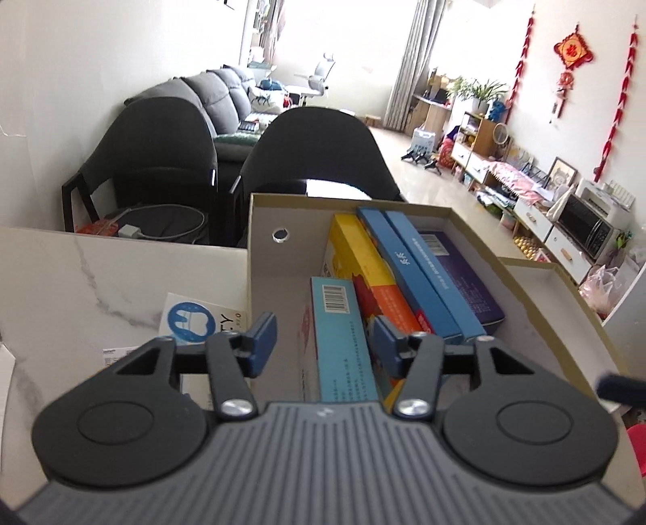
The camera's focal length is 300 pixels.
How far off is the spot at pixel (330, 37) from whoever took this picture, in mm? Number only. 3595
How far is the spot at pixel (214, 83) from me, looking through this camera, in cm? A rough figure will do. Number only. 165
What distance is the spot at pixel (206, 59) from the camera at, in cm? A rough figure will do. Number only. 184
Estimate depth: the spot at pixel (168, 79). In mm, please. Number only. 1304
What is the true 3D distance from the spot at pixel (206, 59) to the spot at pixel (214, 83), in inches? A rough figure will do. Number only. 18
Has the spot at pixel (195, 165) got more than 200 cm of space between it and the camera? no
